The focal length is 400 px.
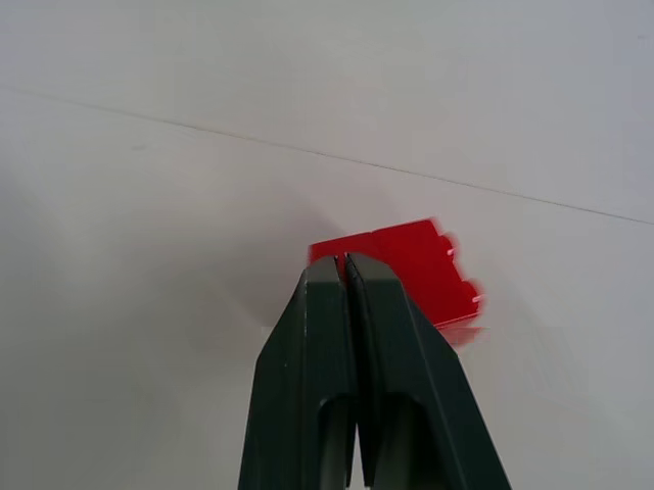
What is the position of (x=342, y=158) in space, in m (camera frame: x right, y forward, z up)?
(0.010, 0.180, 0.037)

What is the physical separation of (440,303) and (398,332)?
0.135 ft

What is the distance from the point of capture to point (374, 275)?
77 millimetres

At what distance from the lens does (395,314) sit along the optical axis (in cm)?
6.7

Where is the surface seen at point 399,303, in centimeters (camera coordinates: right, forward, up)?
(1.4, 6.9, -1.1)

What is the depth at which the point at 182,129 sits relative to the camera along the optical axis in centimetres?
17.9

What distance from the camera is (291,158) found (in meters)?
0.176

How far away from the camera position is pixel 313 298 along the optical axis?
0.070 meters

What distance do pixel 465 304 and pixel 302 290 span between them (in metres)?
0.050

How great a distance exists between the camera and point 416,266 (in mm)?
107

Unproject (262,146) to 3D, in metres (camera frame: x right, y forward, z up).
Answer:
(-0.026, 0.179, 0.043)

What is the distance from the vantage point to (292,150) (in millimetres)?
179

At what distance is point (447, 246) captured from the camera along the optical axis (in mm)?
112

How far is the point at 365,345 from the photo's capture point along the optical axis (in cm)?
6.4
